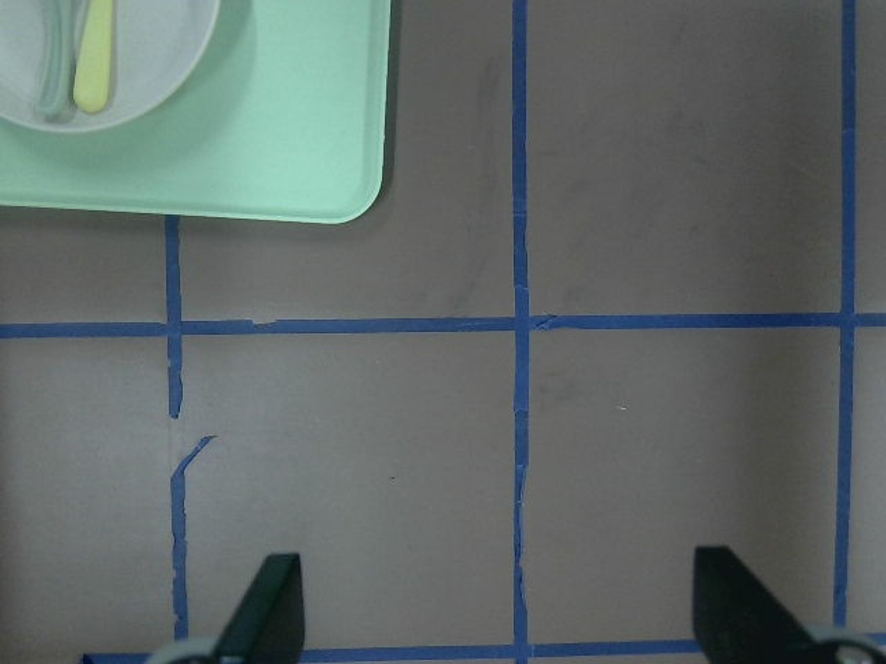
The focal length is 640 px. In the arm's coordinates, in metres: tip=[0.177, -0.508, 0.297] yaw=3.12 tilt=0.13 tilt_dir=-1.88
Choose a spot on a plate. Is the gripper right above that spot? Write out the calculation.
Plate: at (164, 35)
Where the gripper would land: (451, 425)
Gap right in the picture: about -0.193 m
Gap up in the picture: about 0.276 m
Picture right, in the arm's axes = (cos(yaw), sin(yaw)) = (cos(3.12), sin(3.12)) = (-1.000, 0.022)
Picture up, in the arm's axes = (-sin(yaw), cos(yaw)) = (-0.022, -1.000)
Move = gap right * picture right + gap up * picture up = -0.193 * (-1.000, 0.022) + 0.276 * (-0.022, -1.000) = (0.187, -0.280) m
Target = tip + move = (0.177, -0.508) + (0.187, -0.280) = (0.364, -0.788) m
Length of the move = sqrt(0.187^2 + (-0.280)^2) = 0.337 m
Lined up (within 0.02 m)? 0.337 >= 0.02, so no
